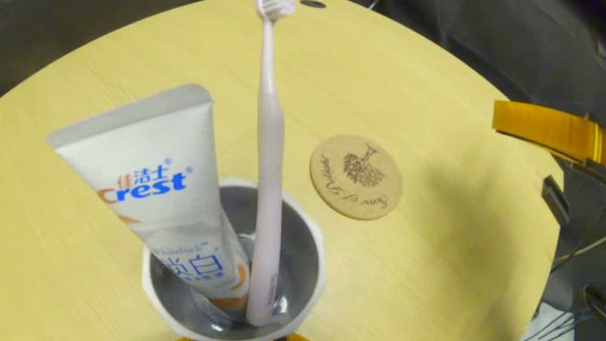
<question>Give the 3D distance separating point (64, 238) and point (421, 94).
(a) 75.0 cm
(b) 51.0 cm
(c) 162.6 cm
(d) 110.4 cm</question>
<answer>(b) 51.0 cm</answer>
<question>Give the 3D distance separating point (337, 54) and point (393, 66).
(a) 5.6 cm
(b) 3.1 cm
(c) 10.0 cm</question>
<answer>(c) 10.0 cm</answer>
<question>Give the 3D distance separating point (461, 151) and point (20, 174).
(a) 30.4 cm
(b) 16.3 cm
(c) 56.6 cm</question>
<answer>(c) 56.6 cm</answer>
<question>Please tell me whether point (64, 238) or point (461, 151) is farther from the camera.
(a) point (64, 238)
(b) point (461, 151)</question>
<answer>(b) point (461, 151)</answer>
<question>From the camera's viewpoint, is point (194, 59) closer in than point (421, 94)?
(a) Yes
(b) No</question>
<answer>(a) Yes</answer>
